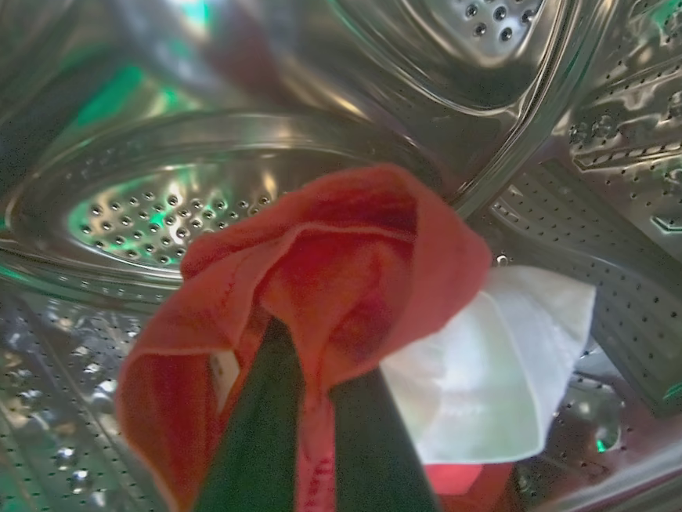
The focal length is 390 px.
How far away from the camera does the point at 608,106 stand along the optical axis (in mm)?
215

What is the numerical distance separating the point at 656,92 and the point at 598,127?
3.5cm

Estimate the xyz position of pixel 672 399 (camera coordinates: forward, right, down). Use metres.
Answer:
(0.172, 0.146, 0.063)

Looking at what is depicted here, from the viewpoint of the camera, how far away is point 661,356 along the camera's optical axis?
0.176 metres

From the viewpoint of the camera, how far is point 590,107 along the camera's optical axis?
0.226 meters

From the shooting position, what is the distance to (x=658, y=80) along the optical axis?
188 mm

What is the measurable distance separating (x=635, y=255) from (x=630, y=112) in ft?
0.254

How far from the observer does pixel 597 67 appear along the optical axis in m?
0.215

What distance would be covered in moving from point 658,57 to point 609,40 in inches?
1.13

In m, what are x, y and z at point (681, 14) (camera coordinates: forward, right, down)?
(0.171, 0.159, -0.112)

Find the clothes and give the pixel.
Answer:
(337, 264)

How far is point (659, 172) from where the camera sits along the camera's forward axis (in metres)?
0.193

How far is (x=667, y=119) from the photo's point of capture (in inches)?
7.38

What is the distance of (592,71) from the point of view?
0.218 meters
